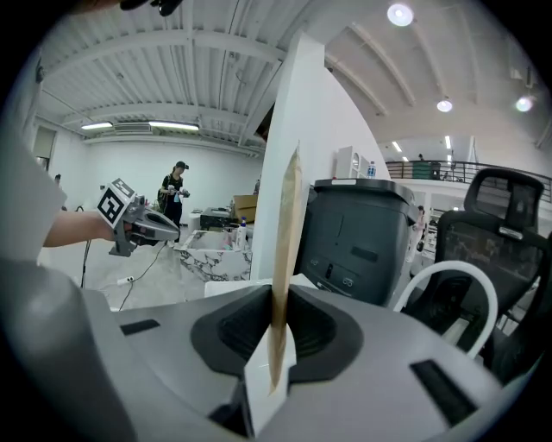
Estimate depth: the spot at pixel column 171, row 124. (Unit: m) Around 1.86 metres.
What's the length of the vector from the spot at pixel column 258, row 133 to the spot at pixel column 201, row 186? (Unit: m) Around 2.12 metres.
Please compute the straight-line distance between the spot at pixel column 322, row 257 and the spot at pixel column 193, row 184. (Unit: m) Around 3.86 metres.
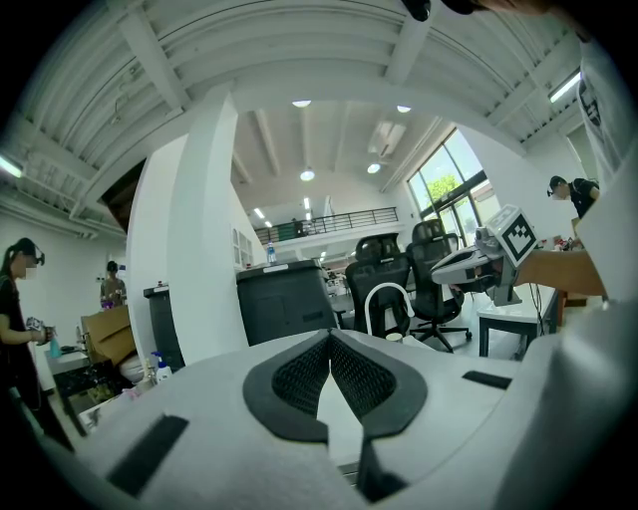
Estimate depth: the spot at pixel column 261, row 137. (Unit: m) Around 4.21 metres.
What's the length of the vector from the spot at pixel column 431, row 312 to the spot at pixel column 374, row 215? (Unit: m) Around 6.23 metres.
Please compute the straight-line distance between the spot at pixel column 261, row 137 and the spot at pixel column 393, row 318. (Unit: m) Around 6.13 metres.
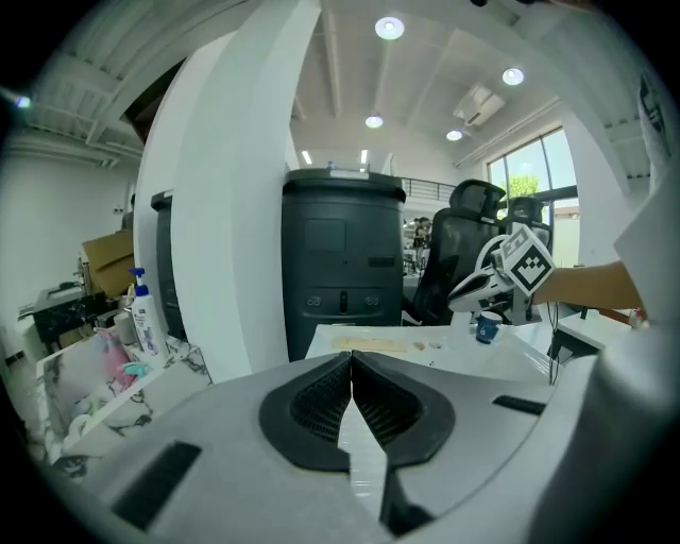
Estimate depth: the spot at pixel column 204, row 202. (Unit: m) Around 0.26 metres.
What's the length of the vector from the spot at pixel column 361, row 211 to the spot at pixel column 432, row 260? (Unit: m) Around 0.46 metres.
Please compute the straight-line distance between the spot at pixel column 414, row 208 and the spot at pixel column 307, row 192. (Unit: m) Around 6.06 metres.
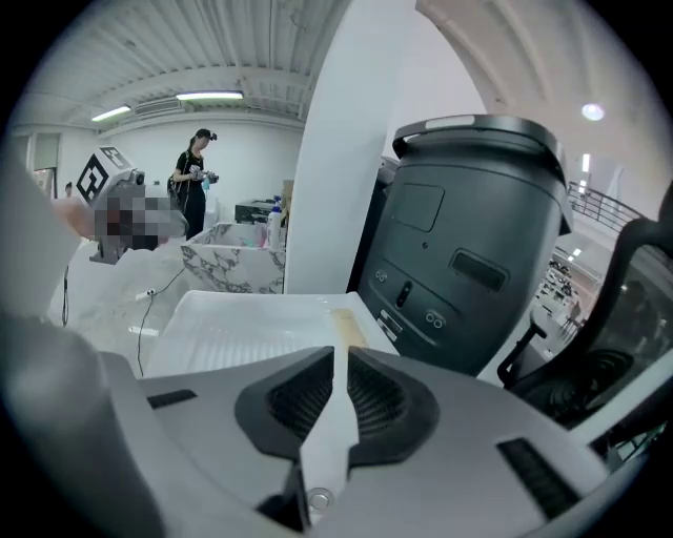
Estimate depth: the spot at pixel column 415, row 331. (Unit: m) Around 0.41 metres.
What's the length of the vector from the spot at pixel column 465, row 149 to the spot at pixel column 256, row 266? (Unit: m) Around 0.80 metres.
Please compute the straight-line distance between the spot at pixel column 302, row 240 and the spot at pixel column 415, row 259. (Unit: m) Around 0.35 metres.
